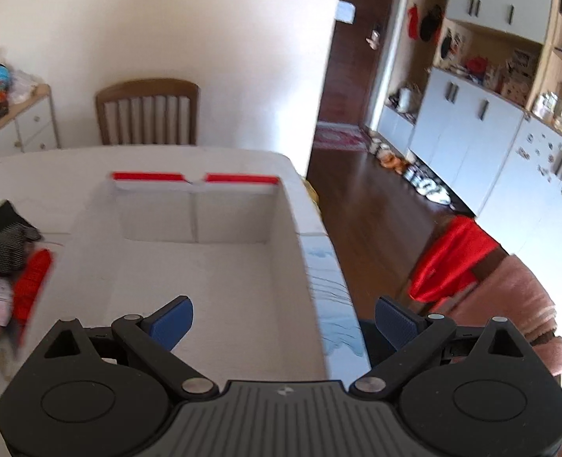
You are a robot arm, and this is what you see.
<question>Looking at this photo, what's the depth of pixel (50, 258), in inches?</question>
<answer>11.6 in.</answer>
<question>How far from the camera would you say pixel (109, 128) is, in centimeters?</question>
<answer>106.3 cm.</answer>
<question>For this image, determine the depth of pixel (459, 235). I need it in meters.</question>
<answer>0.481 m.</answer>
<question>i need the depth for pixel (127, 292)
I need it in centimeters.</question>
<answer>30.9 cm.</answer>
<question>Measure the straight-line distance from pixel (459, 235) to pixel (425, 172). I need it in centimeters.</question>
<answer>204.0 cm.</answer>
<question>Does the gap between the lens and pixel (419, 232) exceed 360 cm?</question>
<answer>Nope.</answer>
